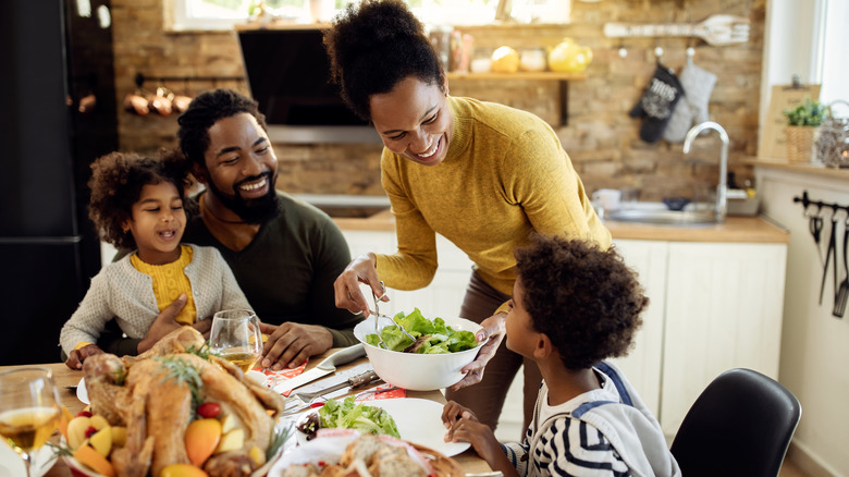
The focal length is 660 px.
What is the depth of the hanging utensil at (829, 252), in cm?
225.0
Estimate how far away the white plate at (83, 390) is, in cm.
116.4
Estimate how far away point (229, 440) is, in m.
0.772
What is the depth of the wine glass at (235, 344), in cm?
115.5
